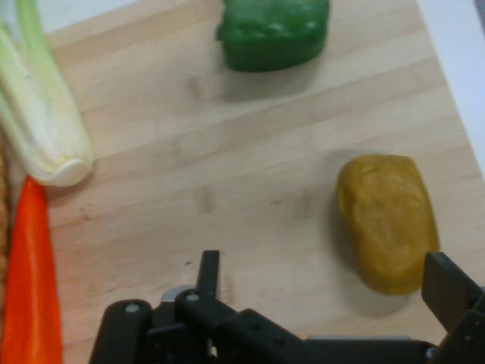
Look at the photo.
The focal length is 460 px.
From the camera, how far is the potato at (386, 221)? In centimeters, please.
29.7 centimeters
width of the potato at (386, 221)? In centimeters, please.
5.4 centimeters
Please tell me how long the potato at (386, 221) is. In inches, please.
3.7 inches
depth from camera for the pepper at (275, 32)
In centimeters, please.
32.9 centimeters
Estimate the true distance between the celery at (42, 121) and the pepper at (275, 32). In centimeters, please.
20.2 centimeters
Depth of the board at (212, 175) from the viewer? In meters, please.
0.373 meters
